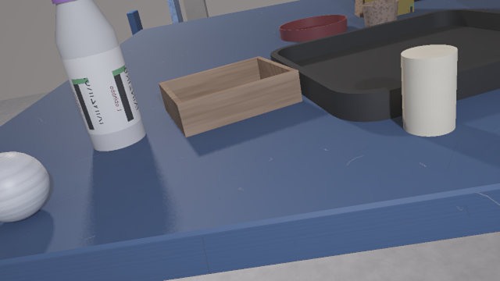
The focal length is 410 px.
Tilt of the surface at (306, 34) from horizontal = 89 degrees
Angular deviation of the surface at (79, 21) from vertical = 21 degrees
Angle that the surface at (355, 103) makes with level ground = 90 degrees
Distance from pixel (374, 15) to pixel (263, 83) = 29 cm
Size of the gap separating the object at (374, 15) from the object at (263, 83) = 22 cm
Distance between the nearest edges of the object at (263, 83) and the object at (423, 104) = 10 cm
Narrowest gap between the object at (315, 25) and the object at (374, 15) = 3 cm
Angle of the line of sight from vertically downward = 66 degrees
